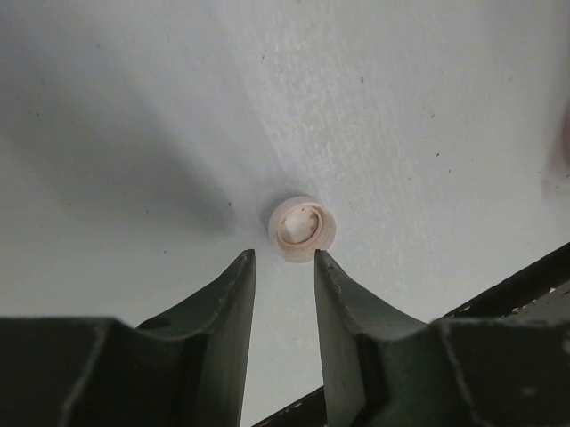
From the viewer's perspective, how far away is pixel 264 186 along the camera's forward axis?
0.501 feet

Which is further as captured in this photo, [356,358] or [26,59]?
[26,59]

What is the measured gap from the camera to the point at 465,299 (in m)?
0.228

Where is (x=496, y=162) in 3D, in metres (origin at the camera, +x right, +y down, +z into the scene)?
(0.114, -0.029, 0.189)

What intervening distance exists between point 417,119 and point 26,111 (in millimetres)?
156

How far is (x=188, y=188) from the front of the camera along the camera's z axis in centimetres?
14.3

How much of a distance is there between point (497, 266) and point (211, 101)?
0.205 metres

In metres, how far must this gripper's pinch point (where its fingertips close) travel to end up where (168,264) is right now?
0.051

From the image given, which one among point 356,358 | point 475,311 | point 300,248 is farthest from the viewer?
point 475,311

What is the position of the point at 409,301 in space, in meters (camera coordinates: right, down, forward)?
(0.074, 0.052, 0.212)

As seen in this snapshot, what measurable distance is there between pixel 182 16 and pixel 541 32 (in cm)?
16.5

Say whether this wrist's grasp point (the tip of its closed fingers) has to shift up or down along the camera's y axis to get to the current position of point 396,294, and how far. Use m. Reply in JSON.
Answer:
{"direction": "down", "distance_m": 0.029}

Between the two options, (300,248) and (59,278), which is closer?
(59,278)

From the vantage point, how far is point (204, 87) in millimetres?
130

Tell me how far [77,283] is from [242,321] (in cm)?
8.0

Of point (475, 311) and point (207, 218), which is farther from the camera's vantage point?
point (475, 311)

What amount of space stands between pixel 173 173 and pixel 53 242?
2.12 inches

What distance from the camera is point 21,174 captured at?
0.123 meters

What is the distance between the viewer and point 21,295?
14.0 centimetres

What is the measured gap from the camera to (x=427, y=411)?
0.126ft

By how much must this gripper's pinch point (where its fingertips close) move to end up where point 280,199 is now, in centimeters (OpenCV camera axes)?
(-0.1, -2.5, 0.9)

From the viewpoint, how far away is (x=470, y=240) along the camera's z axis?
207 millimetres

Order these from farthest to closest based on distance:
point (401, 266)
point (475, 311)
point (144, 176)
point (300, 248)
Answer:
point (475, 311) > point (401, 266) > point (300, 248) > point (144, 176)

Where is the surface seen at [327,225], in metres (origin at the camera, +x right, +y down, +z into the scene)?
(0.019, 0.005, 0.170)

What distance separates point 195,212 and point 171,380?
10.1cm

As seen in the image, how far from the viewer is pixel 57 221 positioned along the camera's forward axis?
132mm

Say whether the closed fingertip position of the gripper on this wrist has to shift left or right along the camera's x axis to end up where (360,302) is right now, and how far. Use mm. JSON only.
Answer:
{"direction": "right", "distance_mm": 21}
